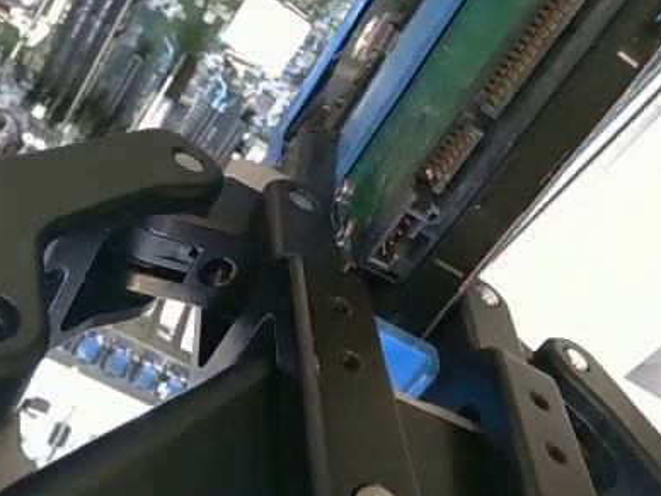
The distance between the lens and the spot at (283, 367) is 8.5 cm.
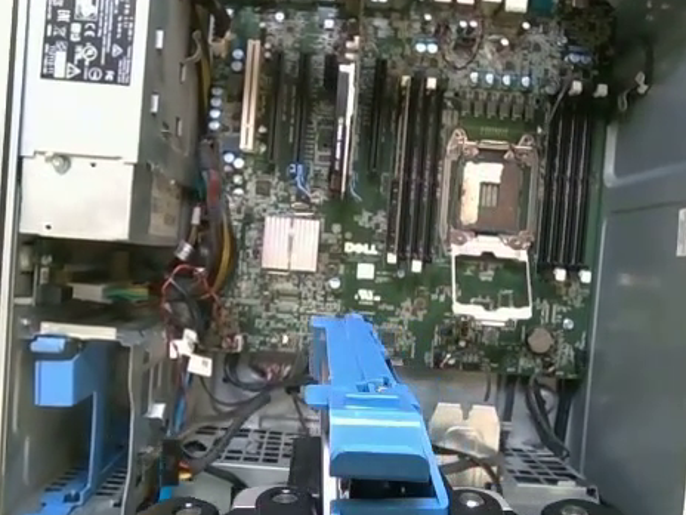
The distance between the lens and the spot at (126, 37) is 32.7 cm.
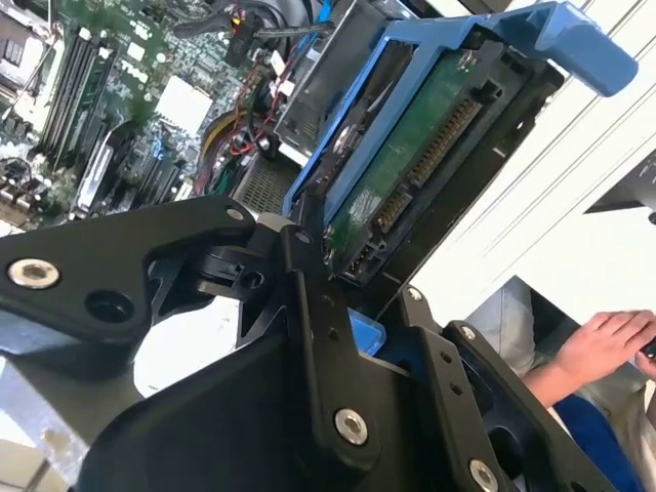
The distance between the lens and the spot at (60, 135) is 43.6 cm.
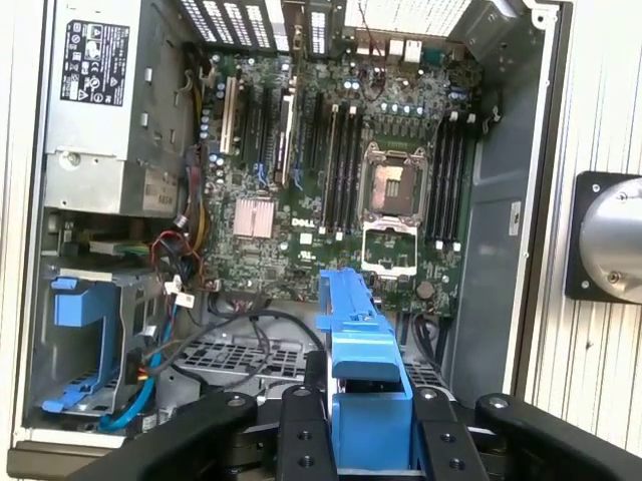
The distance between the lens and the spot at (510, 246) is 36.2 cm.
